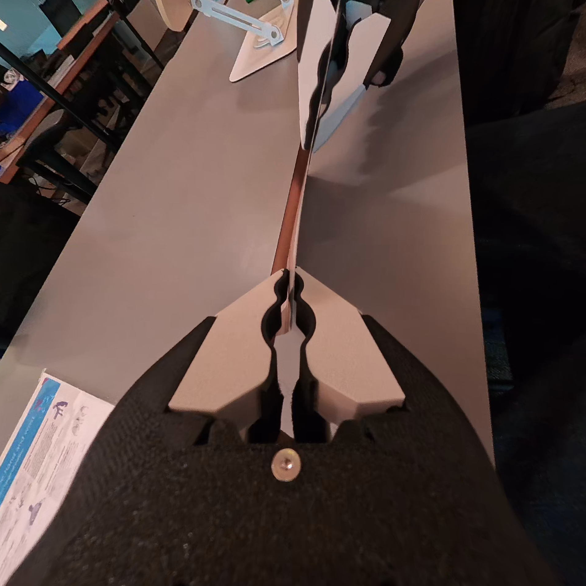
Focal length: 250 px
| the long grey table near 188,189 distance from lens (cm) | 41.4 |
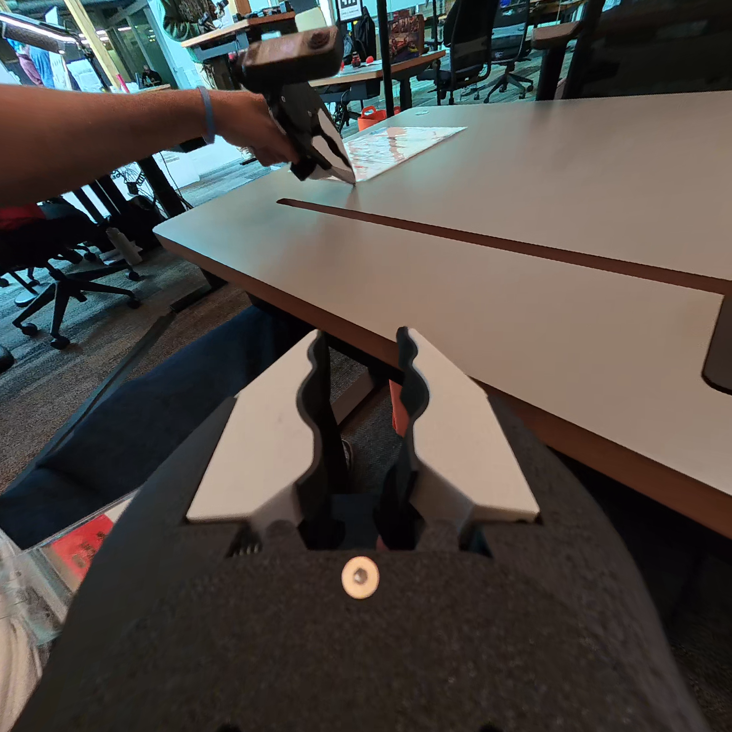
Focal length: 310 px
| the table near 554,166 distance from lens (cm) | 41.2 |
